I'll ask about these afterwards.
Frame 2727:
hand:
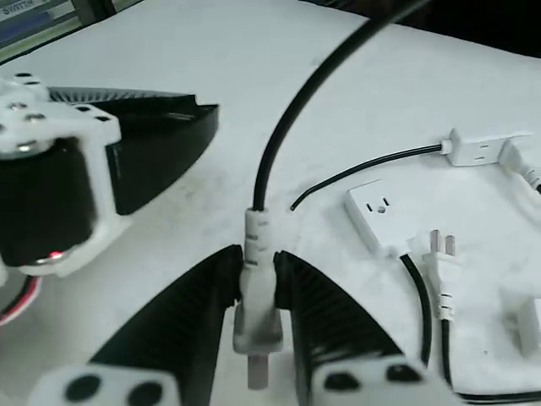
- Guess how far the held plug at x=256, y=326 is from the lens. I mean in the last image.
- 12.7 cm
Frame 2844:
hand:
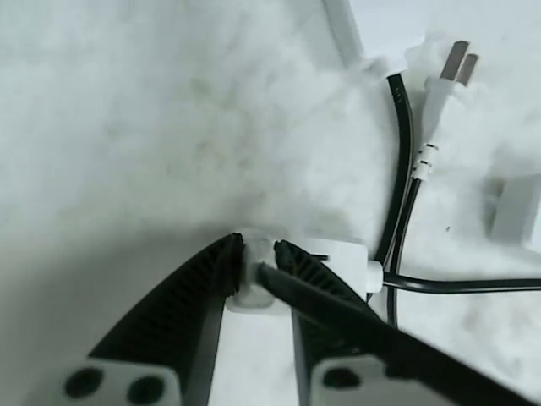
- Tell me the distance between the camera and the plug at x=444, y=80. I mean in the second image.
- 13.9 cm
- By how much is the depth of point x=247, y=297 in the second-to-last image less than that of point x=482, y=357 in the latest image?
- 2.7 cm
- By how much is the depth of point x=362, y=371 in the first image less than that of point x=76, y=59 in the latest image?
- 6.7 cm
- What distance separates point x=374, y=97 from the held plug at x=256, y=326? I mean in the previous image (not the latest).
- 29.2 cm
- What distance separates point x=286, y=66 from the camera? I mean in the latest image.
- 15.1 cm
